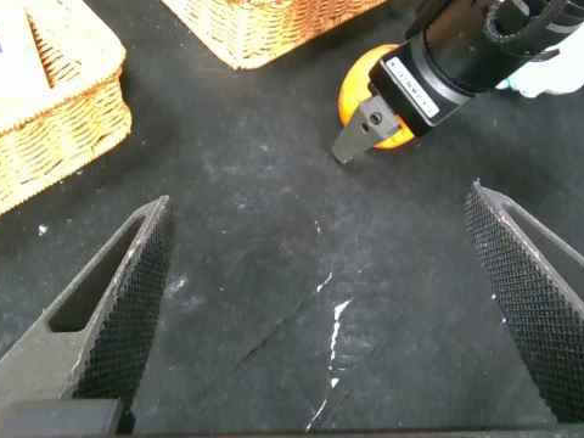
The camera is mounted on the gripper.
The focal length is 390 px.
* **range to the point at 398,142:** 311 mm.
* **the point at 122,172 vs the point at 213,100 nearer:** The point at 122,172.
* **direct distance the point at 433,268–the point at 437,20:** 167 mm.
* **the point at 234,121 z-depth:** 309 mm.
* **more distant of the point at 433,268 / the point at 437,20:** The point at 433,268.
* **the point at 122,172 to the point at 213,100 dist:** 94 mm.
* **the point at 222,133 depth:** 300 mm.
